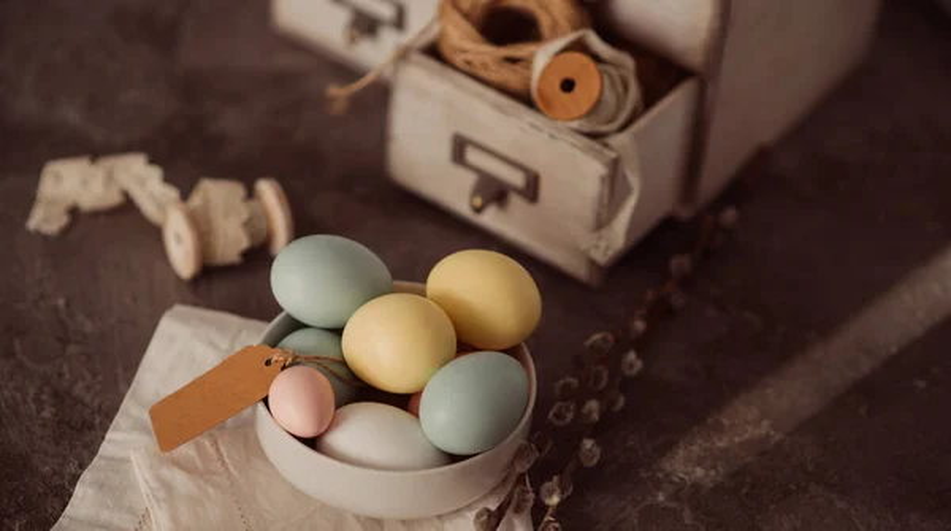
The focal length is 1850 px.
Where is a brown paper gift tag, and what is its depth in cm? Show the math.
Position in the image: (214, 397)
Edge pixels: (156, 435), (279, 351)
Size in pixels = √((279 − 156)² + (435 − 351)²) = 149 px
Real size ≈ 7.0 cm
Depth = focal length × real size / size in pixels = 1850 × 7.0 / 149 = 86.9 cm
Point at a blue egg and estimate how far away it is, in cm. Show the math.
Position in the image: (327, 279)
Edge pixels: (271, 282), (390, 276)
Size in pixels = √((390 − 271)² + (282 − 276)²) = 119 px
Real size ≈ 5.6 cm
Depth = focal length × real size / size in pixels = 1850 × 5.6 / 119 = 87.1 cm
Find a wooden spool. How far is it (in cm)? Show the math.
Position in the image: (254, 227)
Edge pixels: (165, 248), (289, 210)
Size in pixels = √((289 − 165)² + (248 − 210)²) = 130 px
Real size ≈ 7.2 cm
Depth = focal length × real size / size in pixels = 1850 × 7.2 / 130 = 102.5 cm
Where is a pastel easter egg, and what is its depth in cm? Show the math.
Position in the image: (379, 439)
Edge pixels: (327, 428), (447, 455)
Size in pixels = √((447 − 327)² + (455 − 428)²) = 123 px
Real size ≈ 5.6 cm
Depth = focal length × real size / size in pixels = 1850 × 5.6 / 123 = 84.2 cm
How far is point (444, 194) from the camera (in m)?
1.069
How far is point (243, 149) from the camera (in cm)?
112.0
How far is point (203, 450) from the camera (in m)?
0.887
